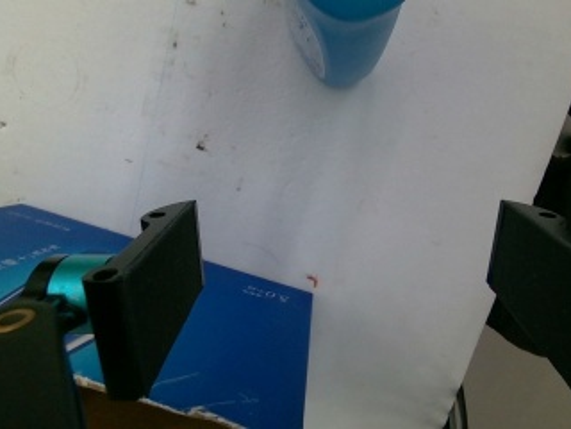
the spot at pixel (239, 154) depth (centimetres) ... 30.0
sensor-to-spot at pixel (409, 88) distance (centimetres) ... 28.1
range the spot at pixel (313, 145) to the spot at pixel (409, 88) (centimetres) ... 8.3
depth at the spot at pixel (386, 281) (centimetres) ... 30.7
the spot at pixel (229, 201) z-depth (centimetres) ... 30.7
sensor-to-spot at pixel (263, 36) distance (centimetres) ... 28.4
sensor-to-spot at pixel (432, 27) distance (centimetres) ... 27.2
